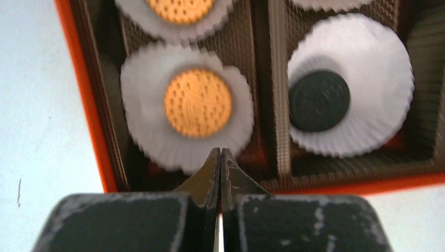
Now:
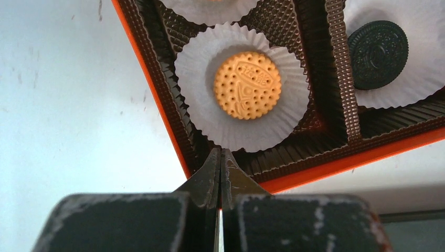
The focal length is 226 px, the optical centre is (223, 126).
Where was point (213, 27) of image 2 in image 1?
hidden
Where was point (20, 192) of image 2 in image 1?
out of view
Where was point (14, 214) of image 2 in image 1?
out of view
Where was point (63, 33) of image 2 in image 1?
out of view
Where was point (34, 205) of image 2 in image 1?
out of view
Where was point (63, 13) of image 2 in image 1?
out of view
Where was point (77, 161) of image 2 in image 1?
out of view
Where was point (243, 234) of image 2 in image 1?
on the gripper
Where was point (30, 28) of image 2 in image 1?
out of view
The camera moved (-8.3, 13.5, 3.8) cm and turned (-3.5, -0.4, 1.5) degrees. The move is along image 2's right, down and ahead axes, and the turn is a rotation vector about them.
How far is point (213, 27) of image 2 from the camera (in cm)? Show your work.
In image 1: hidden, so can't triangulate
Depth ≈ 14.6 cm
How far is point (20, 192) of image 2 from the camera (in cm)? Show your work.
In image 1: out of view, so can't triangulate
Depth ≈ 19.1 cm
